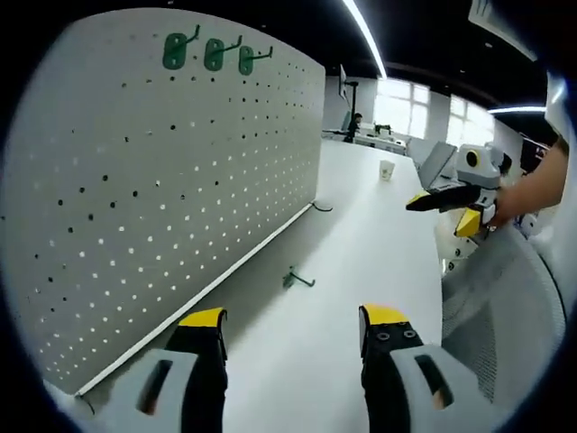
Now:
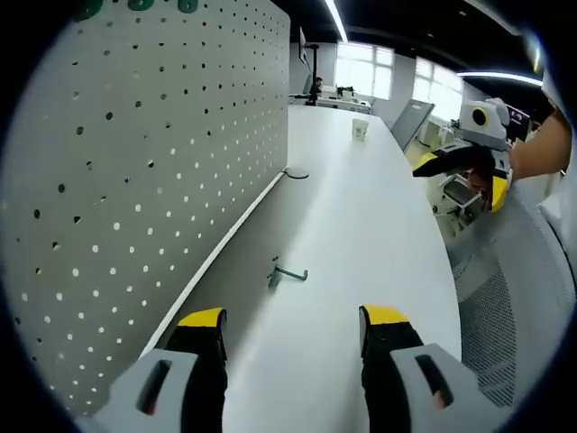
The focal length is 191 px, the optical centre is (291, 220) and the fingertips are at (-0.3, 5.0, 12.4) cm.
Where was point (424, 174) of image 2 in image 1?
[416, 211]
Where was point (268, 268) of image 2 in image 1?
[285, 275]
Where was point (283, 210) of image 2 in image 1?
[305, 235]
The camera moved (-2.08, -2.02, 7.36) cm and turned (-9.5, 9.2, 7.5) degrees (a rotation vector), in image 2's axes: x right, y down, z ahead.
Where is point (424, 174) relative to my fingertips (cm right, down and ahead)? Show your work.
Same point in image 1: (416, 211)
Lens distortion: too large to triangulate
Depth ≈ 18.3 cm
Right of the camera ≈ 15.8 cm
Down from the camera ≈ -5.5 cm
From the fingertips = (right, down, depth) - fingertips = (15.8, -5.5, 18.3) - (-0.3, 5.0, 12.4) = (16.1, -10.5, 5.9) cm
Between the fingers? no
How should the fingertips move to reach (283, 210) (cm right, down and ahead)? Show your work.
Same point in image 1: (305, 235)
Lens distortion: small
Without the rotation = (305, 235) rotated by (9.5, -9.2, -7.5) degrees = (274, 203)
Shift in x = 274 - 283 = -9 px, too small to triangulate
Depth ≈ 32.6 cm
Right of the camera = (x - centre x) × depth / focal length = (283 - 291) × 32.6 / 191 = -1.4 cm
Down from the camera = (y - centre y) × depth / focal length = (210 - 220) × 32.6 / 191 = -1.7 cm
From the fingertips = (right, down, depth) - fingertips = (-1.4, -1.7, 32.6) - (-0.3, 5.0, 12.4) = (-1.1, -6.7, 20.2) cm
Between the fingers? no
